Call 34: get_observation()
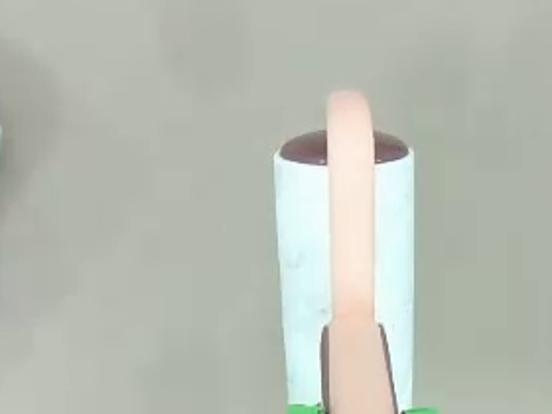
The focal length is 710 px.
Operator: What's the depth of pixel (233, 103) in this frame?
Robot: The depth at pixel (233, 103) is 16.0 in.
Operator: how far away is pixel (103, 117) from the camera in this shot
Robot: The distance from the camera to pixel (103, 117) is 15.6 in.
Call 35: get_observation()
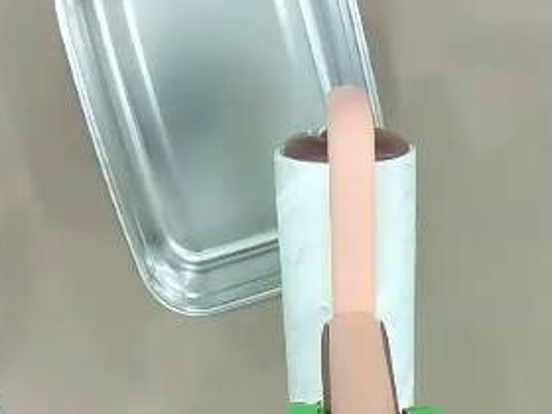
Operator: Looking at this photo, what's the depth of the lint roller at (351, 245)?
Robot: The range from the camera to the lint roller at (351, 245) is 7.0 in.
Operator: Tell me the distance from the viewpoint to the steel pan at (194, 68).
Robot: The depth at the steel pan at (194, 68) is 14.3 in.
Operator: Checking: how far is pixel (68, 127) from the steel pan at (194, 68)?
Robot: The straight-line distance between pixel (68, 127) and the steel pan at (194, 68) is 2.8 in.
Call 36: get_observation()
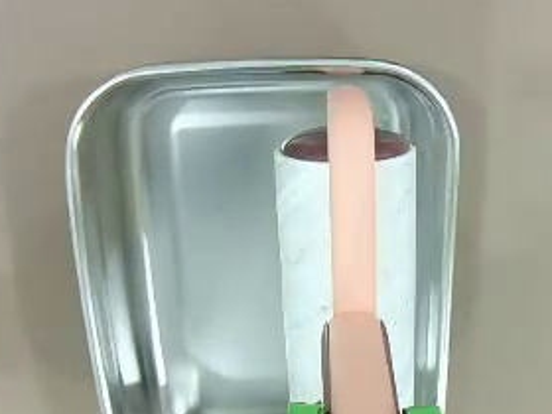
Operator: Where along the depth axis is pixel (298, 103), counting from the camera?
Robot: As far as I can tell, pixel (298, 103) is 10.9 in from the camera.
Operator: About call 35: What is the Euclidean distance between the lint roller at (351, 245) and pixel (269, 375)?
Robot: Going straight from the lint roller at (351, 245) to pixel (269, 375) covers 9.9 in.
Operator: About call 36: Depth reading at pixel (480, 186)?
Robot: The range from the camera to pixel (480, 186) is 11.3 in.
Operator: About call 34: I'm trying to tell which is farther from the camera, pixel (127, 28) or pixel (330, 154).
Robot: Between pixel (330, 154) and pixel (127, 28), the one that lies farther from the camera is pixel (127, 28).
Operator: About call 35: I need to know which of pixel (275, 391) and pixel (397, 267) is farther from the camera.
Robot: Comparing pixel (397, 267) and pixel (275, 391), the more distant object is pixel (275, 391).
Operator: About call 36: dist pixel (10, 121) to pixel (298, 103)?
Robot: The segment joining pixel (10, 121) and pixel (298, 103) has a length of 4.6 in.
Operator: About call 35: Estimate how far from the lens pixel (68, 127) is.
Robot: From the lens, pixel (68, 127) is about 14.3 in away.
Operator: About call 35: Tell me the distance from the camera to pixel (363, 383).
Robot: Pixel (363, 383) is at a depth of 5.8 in.
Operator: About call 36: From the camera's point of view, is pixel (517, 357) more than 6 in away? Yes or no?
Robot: Yes
